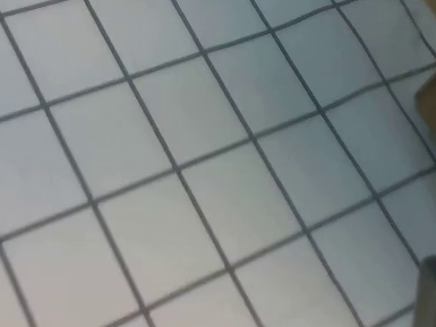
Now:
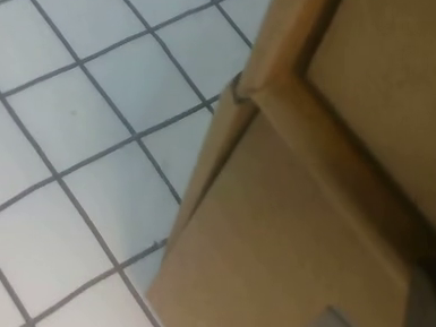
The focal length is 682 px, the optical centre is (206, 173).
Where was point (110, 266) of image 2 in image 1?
[379, 79]
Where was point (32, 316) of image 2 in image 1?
[322, 104]
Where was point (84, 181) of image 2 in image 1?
[355, 15]
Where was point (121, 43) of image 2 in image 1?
out of view
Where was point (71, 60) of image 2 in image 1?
out of view
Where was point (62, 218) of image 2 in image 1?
[340, 39]
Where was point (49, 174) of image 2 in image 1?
[327, 5]
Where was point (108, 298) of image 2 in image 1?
[378, 102]
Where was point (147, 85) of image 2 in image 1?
out of view
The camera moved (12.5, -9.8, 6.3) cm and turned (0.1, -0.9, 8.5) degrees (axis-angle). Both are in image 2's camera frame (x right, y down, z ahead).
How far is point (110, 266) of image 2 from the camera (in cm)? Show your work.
Match in image 1: (379, 79)
Lens distortion: small
With the camera's turn undone = (379, 79) rotated by (-0.1, 0.9, -8.5) degrees = (375, 54)
Disparity in x = 375 - 110 = 265 px
Pixels from centre = 375 - 206 = 169 px
Depth = (focal length * move right - pixels from centre * move ahead) / disparity = (682 * 12.5 - 169 * 6.3) / 265 = (8525 - 1064.7) / 265 = 7460.3 / 265 = 28.2 cm
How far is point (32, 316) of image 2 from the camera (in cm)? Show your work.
Match in image 1: (322, 104)
Lens distortion: small
With the camera's turn undone = (322, 104) rotated by (-0.1, 0.9, -8.5) degrees = (322, 88)
Disparity in x = 322 - 32 = 290 px
Pixels from centre = 322 - 206 = 116 px
Depth = (focal length * move right - pixels from centre * move ahead) / disparity = (682 * 12.5 - 116 * 6.3) / 290 = (8525 - 730.8) / 290 = 7794.2 / 290 = 26.9 cm
